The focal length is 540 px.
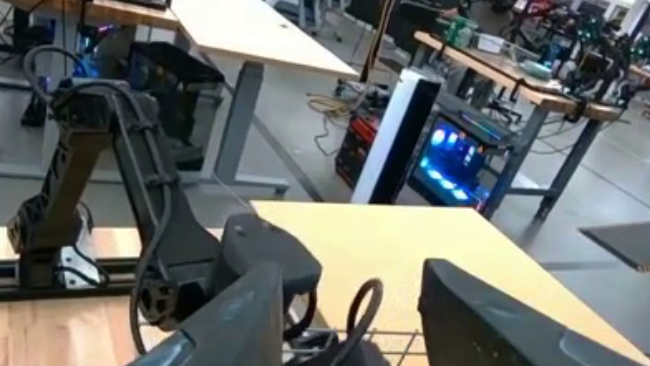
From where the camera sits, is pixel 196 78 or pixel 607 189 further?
pixel 607 189

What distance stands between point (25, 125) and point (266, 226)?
2.779m

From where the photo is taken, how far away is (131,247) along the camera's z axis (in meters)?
0.947

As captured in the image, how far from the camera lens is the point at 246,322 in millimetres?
80

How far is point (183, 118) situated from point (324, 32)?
2.778 m

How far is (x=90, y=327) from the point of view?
2.506 feet

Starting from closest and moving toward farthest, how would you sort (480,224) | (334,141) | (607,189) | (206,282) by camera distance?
(206,282)
(480,224)
(334,141)
(607,189)

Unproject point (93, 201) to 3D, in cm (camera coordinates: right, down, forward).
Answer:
(-105.9, 8.3, 239.8)

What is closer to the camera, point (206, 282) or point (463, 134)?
point (206, 282)

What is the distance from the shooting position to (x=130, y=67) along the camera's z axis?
2.737m

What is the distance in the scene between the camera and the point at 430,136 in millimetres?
3340

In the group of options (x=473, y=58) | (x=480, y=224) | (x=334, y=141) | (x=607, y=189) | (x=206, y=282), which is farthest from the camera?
(x=607, y=189)

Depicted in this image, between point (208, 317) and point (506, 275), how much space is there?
1.313 meters

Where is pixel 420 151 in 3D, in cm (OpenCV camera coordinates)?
(58.7, -19.5, 338.7)

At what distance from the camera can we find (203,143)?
271.5 cm

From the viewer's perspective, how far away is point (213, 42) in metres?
2.105

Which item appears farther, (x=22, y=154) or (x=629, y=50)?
(x=629, y=50)

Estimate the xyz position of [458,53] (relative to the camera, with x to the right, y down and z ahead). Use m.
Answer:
(0.831, -0.810, 3.434)

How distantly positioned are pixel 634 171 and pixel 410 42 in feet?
9.028

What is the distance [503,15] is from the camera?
12.837ft

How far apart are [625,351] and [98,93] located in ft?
3.836

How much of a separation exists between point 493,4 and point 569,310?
313.3cm

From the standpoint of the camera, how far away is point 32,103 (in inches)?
110.27
